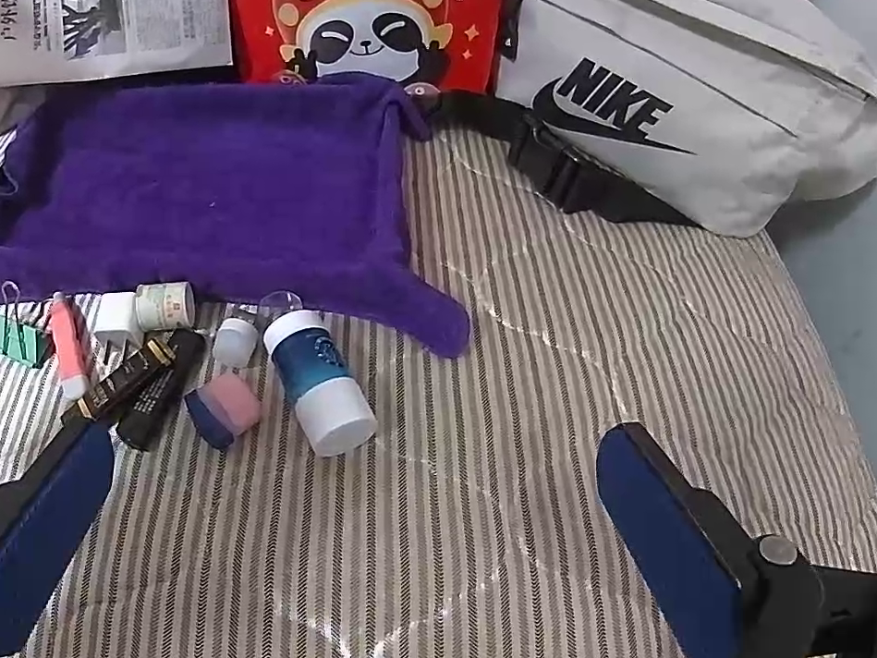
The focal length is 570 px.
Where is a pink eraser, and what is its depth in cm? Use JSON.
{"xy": [223, 409], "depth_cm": 29.0}
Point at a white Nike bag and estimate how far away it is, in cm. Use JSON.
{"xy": [664, 55], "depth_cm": 35.4}
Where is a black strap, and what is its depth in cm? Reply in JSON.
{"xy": [566, 176], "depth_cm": 40.6}
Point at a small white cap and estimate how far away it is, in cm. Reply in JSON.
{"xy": [233, 347], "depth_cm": 31.9}
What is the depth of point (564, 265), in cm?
38.1
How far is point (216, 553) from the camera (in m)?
0.249
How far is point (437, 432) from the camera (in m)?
0.298
